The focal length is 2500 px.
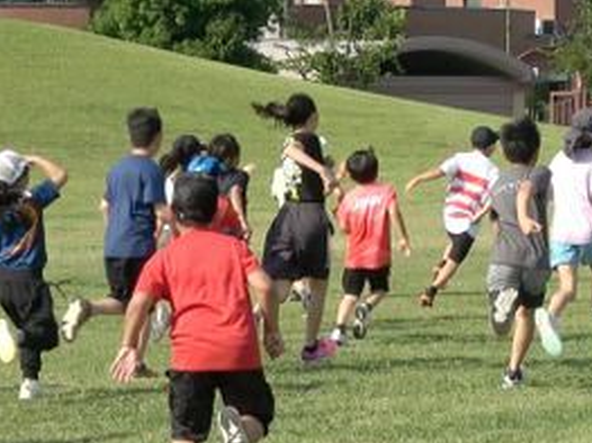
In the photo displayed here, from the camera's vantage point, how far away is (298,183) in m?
16.9

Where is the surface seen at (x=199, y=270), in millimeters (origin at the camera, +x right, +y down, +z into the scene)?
(-394, 202, 10188)

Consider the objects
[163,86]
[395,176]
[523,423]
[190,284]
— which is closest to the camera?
[190,284]

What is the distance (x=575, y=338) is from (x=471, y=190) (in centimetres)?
264

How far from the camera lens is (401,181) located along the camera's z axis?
47602mm

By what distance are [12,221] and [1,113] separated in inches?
1661

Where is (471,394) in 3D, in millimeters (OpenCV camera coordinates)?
(1044, 1031, 14858)

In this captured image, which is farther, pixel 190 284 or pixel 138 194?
pixel 138 194

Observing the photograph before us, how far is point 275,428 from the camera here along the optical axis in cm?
1358

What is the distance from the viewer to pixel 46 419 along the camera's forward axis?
14367 millimetres

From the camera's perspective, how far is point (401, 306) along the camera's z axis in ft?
73.1

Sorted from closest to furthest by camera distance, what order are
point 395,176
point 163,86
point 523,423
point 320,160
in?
point 523,423, point 320,160, point 395,176, point 163,86

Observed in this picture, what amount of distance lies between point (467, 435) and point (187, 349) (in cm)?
333

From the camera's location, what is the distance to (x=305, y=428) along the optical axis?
13.6 m

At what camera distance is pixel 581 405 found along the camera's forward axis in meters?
14.2

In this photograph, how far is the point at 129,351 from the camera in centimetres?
1049

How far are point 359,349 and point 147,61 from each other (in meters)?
48.0

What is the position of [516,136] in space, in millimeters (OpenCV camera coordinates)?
(1362, -528, 15396)

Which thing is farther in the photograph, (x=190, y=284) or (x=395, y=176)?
(x=395, y=176)

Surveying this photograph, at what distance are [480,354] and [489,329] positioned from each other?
7.21ft

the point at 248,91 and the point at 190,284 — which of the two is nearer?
the point at 190,284

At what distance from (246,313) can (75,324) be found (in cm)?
549

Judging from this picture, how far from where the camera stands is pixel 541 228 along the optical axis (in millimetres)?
15293
